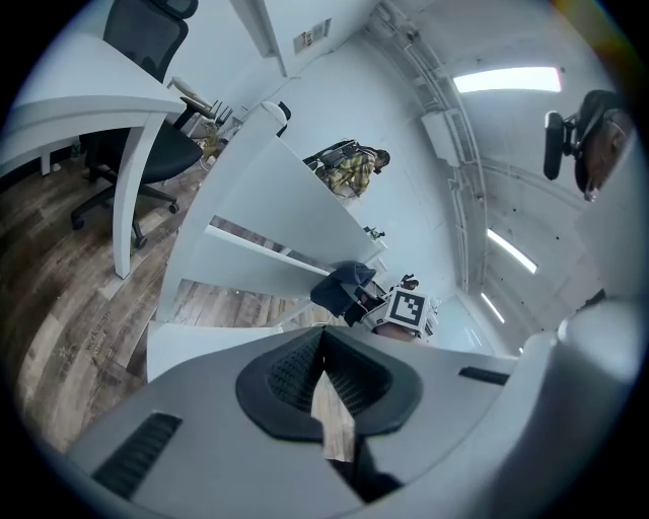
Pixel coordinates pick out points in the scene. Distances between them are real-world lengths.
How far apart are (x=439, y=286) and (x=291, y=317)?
581.2cm

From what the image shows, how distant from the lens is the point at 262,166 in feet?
0.40

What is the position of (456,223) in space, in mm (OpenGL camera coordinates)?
(3123, 734, -2856)

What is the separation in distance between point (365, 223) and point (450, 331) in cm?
454.4

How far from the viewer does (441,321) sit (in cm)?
432.0

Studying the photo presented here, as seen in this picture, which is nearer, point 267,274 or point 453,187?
point 267,274

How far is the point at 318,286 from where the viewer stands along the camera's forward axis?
0.35m

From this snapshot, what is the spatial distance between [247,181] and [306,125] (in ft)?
8.67

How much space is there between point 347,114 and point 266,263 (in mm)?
2803

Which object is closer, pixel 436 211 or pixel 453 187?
pixel 453 187

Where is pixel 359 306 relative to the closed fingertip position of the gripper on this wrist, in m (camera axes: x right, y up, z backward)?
(0.070, -0.056, -0.200)

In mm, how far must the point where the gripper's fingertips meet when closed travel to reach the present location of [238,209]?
141

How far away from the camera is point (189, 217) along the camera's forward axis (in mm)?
122

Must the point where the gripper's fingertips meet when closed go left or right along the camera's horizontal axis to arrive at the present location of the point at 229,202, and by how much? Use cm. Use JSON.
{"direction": "left", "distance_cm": 9.9}

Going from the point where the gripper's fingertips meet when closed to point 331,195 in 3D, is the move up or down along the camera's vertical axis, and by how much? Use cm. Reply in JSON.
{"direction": "up", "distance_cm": 12.6}

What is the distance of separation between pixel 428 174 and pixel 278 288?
138.59 inches

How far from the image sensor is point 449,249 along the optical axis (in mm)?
3633

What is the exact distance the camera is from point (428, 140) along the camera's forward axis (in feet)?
6.88

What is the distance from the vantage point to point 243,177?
0.12 metres

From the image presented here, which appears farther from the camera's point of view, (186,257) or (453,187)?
(453,187)

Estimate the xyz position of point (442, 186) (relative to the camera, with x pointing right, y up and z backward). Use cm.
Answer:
(257.5, 148.5, -262.7)

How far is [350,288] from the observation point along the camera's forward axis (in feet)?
1.02

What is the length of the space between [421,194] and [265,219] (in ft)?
11.54

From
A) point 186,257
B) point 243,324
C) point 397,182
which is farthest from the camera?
point 397,182

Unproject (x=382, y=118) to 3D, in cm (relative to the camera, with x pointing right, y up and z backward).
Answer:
(98.7, 225.0, -191.2)

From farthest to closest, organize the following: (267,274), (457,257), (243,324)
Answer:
1. (457,257)
2. (243,324)
3. (267,274)

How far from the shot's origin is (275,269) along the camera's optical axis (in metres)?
0.24
